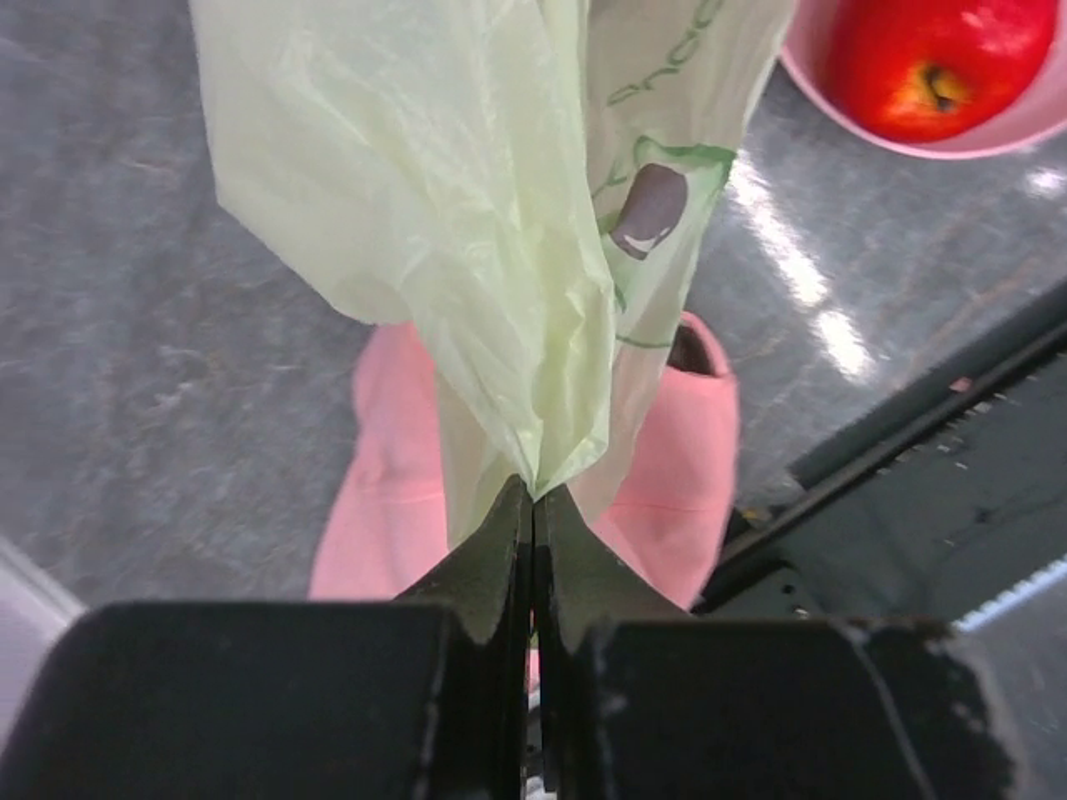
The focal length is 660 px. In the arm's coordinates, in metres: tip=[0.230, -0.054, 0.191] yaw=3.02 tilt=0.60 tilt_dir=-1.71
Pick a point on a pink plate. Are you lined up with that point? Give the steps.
Pink plate: at (1036, 117)
Where the gripper would land if lowered vertically: (536, 337)
Error right in the picture ≈ 0.222 m
Error up in the picture ≈ 0.099 m
Picture right, in the arm's axes = (cos(yaw), sin(yaw)) = (cos(3.02), sin(3.02)) = (-0.993, 0.121)
Picture up, in the arm's axes = (-sin(yaw), cos(yaw)) = (-0.121, -0.993)
Move = error right × picture right + error up × picture up = 0.222 × (-0.993, 0.121) + 0.099 × (-0.121, -0.993) = (-0.232, -0.071) m
New position = tip + move = (0.230, -0.054) + (-0.232, -0.071) = (-0.002, -0.125) m
Distance to move = √((-0.232)² + (-0.071)²) = 0.243 m
Lined up (within 0.02 m)? 0.243 ≥ 0.02, so no
